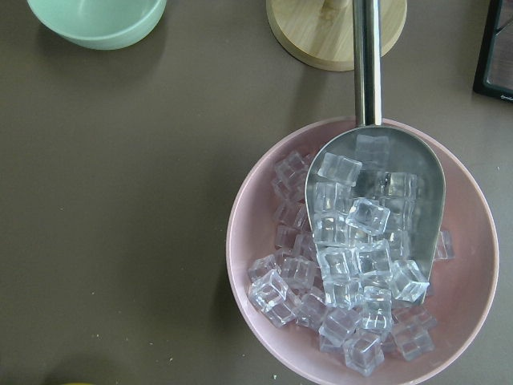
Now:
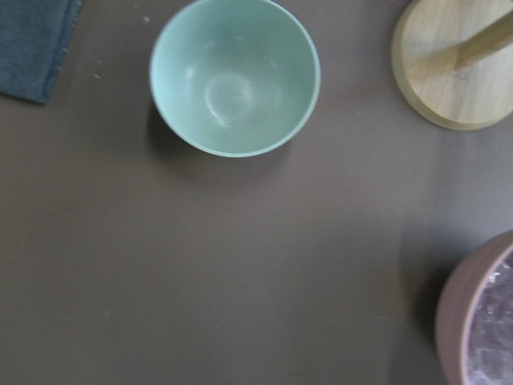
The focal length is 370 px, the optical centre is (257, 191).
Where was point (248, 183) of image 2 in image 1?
[114, 86]
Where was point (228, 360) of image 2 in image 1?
[61, 238]
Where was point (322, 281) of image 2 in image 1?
[164, 183]
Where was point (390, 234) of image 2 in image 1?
[238, 152]
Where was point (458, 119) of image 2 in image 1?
[318, 55]
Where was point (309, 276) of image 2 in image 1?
[153, 176]
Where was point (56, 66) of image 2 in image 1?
out of view
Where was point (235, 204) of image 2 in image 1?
[98, 103]
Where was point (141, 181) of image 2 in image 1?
[23, 72]
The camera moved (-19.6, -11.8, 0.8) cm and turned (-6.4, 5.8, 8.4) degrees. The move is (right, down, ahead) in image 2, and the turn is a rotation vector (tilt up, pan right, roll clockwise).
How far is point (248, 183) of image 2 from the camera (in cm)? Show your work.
Match in image 1: (114, 86)
Lens distortion: small
Without the rotation = (114, 86) rotated by (6.4, -5.8, -8.4) degrees = (44, 61)
Shift in x = 44 - 248 = -204 px
Pixels from centre = 44 - 257 = -213 px
Depth = (focal length * move right - pixels from centre * move ahead) / shift = (370 * (-19.6) - (-213) * 0.8) / (-204) = (-7252 - (-170.4)) / (-204) = -7081.6 / (-204) = 34.7 cm
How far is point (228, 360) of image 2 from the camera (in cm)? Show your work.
Match in image 1: (61, 238)
Lens distortion: small
Without the rotation = (61, 238) rotated by (6.4, -5.8, -8.4) degrees = (20, 230)
Shift in x = 20 - 228 = -208 px
Pixels from centre = 20 - 257 = -237 px
Depth = (focal length * move right - pixels from centre * move ahead) / shift = (370 * (-19.6) - (-237) * 0.8) / (-208) = (-7252 - (-189.6)) / (-208) = -7062.4 / (-208) = 34.0 cm
